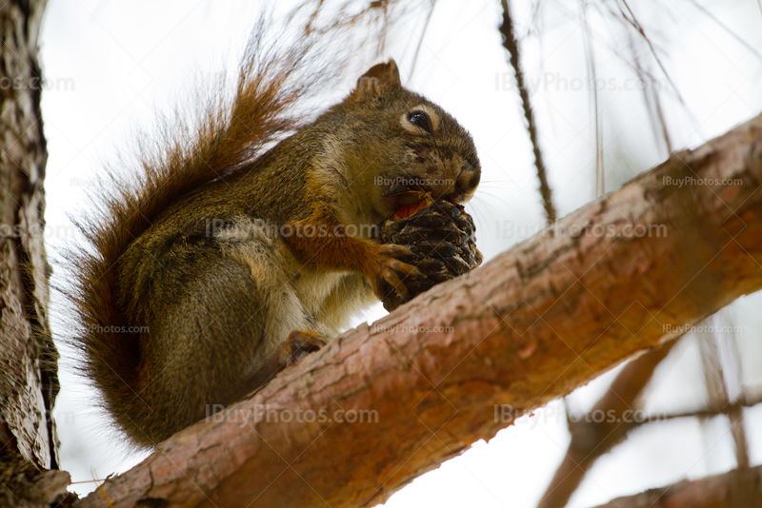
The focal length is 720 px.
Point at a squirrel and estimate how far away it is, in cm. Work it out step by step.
Position in the image: (255, 245)
Opposite edges: (90, 377), (432, 103)
Span in the image = sqrt((432 - 90)^2 + (377 - 103)^2) = 438 px
Real span: about 14.5 cm
Depth = focal length * real span / span in the image = 720 * 14.5 / 438 = 23.8 cm
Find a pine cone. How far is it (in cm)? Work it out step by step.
Position in the image: (432, 246)
Opposite edges: (384, 307), (465, 211)
Span in the image = sqrt((465 - 384)^2 + (307 - 211)^2) = 126 px
Real span: about 3.7 cm
Depth = focal length * real span / span in the image = 720 * 3.7 / 126 = 21.1 cm
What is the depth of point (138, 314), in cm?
22.1
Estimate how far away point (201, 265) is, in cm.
21.9
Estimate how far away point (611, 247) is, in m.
0.144
